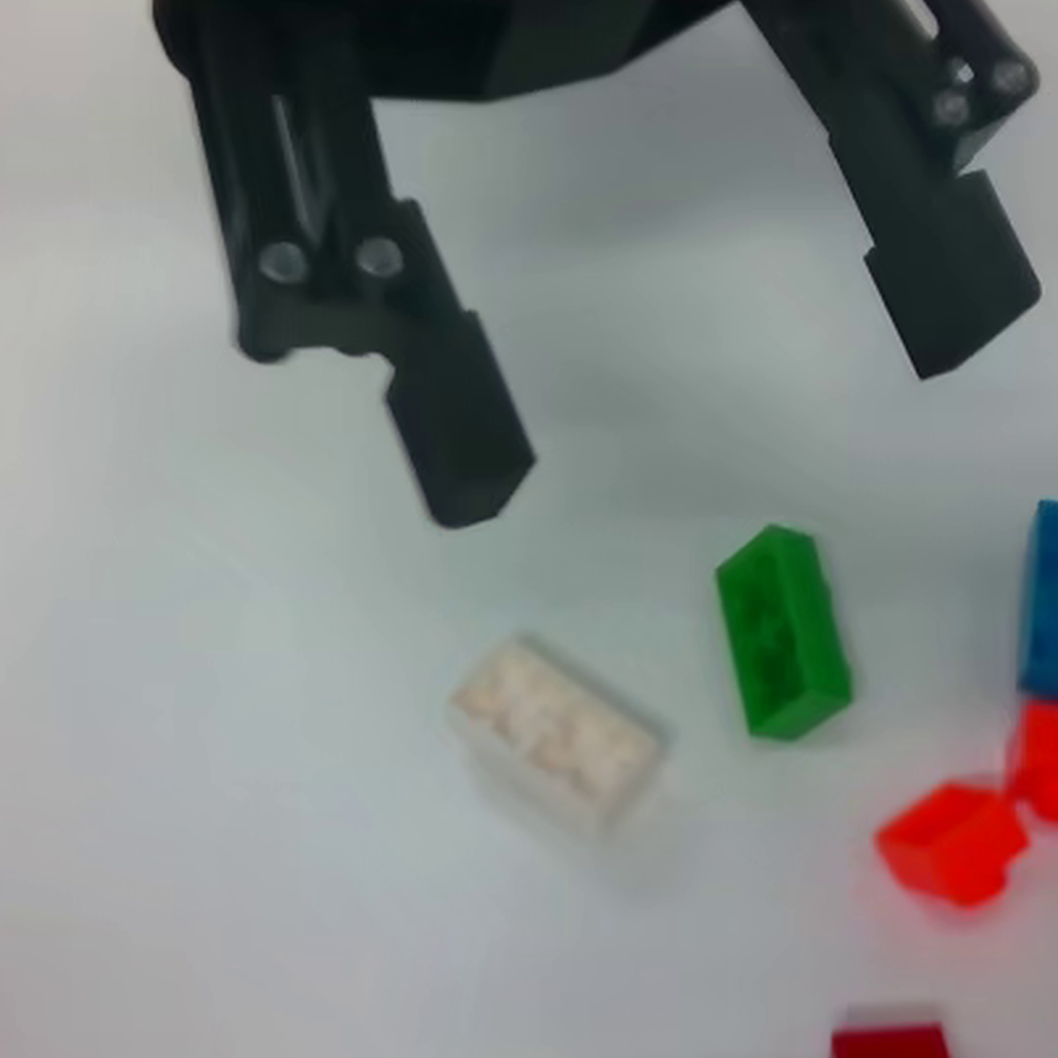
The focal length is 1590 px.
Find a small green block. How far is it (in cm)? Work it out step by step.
Location: (777, 598)
Opposite edges: (762, 531), (806, 732)
Size in pixels = √((806 − 762)² + (732 − 531)²) = 206 px
Actual size ≈ 3.3 cm
Distance from the camera = focal length × actual size / size in pixels = 1590 × 3.3 / 206 = 25.5 cm
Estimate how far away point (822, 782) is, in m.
0.254
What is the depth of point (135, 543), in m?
0.288
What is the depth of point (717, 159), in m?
0.326
